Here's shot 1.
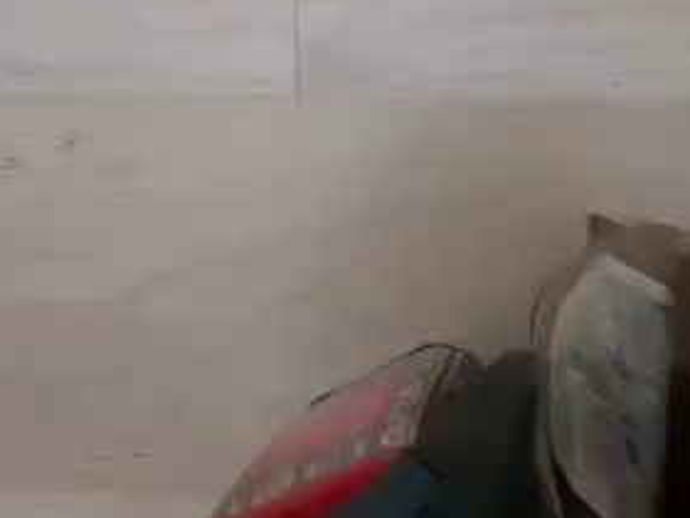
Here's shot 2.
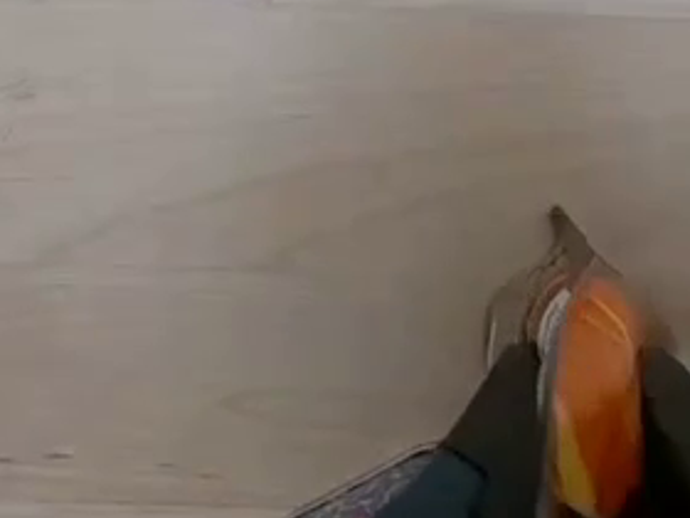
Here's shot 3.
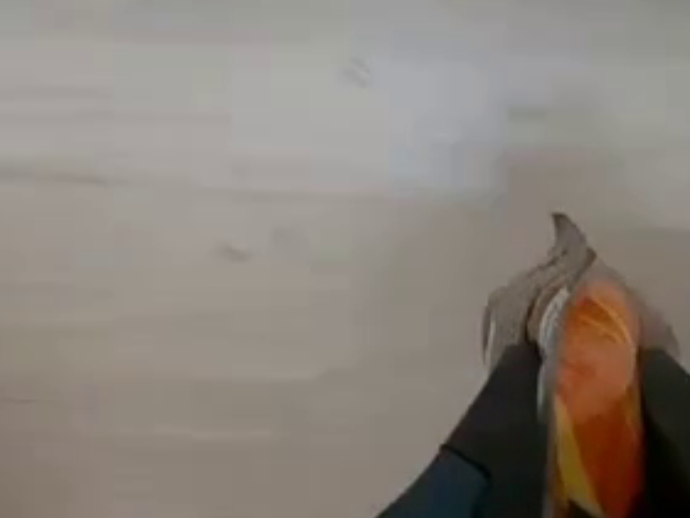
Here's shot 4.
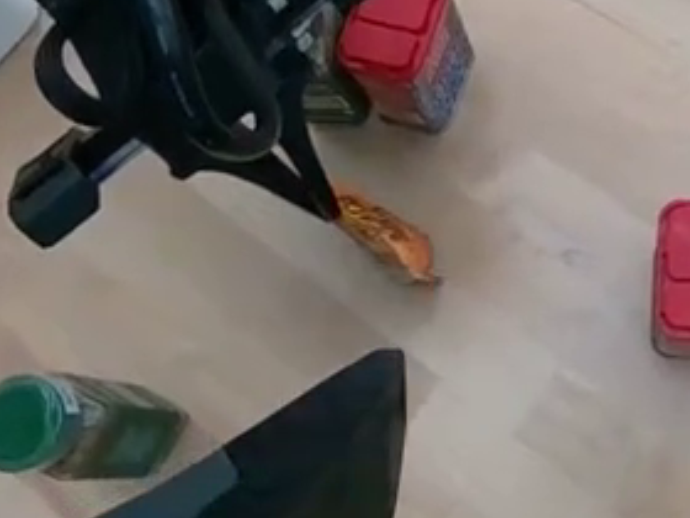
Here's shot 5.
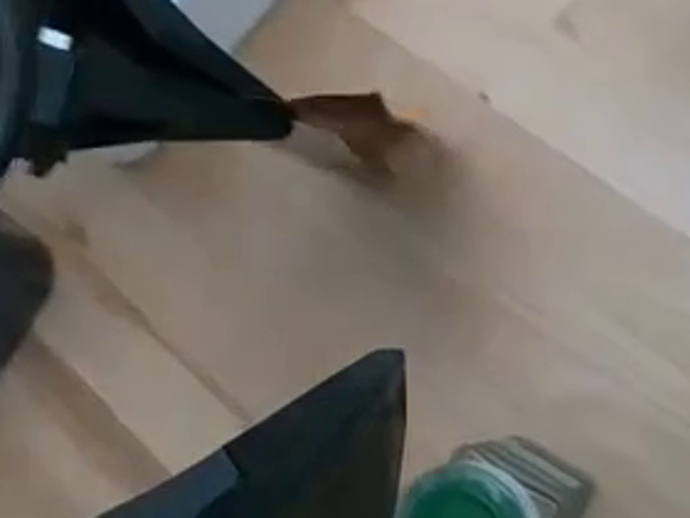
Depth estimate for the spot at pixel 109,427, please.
Looks like 0.435 meters.

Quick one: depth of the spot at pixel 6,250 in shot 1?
Estimated at 0.208 meters.

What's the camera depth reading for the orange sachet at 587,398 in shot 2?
The depth is 0.082 meters.

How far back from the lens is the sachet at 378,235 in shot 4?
0.428 meters, roughly.

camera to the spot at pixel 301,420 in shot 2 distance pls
Roughly 0.155 meters.

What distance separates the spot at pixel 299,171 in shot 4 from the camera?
The depth is 0.365 meters.

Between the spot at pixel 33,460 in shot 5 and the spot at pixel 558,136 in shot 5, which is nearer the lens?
The spot at pixel 558,136 in shot 5 is nearer the lens.

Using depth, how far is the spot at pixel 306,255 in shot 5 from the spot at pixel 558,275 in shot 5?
Somewhere around 0.125 meters.

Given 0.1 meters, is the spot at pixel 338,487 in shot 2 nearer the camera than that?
Nope

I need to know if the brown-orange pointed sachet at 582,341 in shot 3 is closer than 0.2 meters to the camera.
Yep

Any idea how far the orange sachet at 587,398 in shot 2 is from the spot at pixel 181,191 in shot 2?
Approximately 0.089 meters.

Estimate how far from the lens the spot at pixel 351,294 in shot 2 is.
The spot at pixel 351,294 in shot 2 sits about 0.148 meters away.

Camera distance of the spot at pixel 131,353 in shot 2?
The spot at pixel 131,353 in shot 2 sits about 0.158 meters away.

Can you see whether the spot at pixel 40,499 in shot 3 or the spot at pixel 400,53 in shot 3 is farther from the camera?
the spot at pixel 40,499 in shot 3

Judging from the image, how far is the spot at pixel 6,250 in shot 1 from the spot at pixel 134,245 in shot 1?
Estimated: 0.031 meters.

